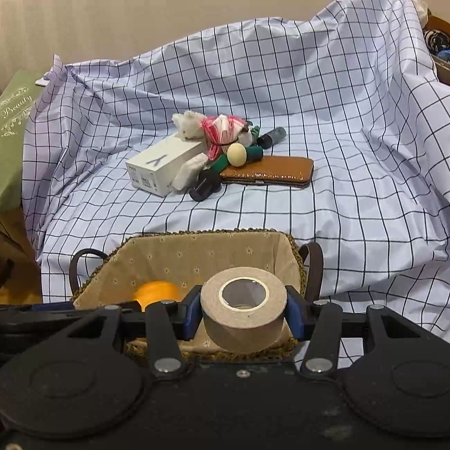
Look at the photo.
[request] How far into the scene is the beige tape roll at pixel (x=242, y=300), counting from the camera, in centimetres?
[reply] ~12.9 cm
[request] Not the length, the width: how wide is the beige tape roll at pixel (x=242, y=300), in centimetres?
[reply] ~3.6 cm
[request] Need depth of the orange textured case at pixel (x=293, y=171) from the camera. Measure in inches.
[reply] ~15.8 in
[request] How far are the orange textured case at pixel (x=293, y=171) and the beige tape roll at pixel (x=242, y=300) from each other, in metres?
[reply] ~0.309 m
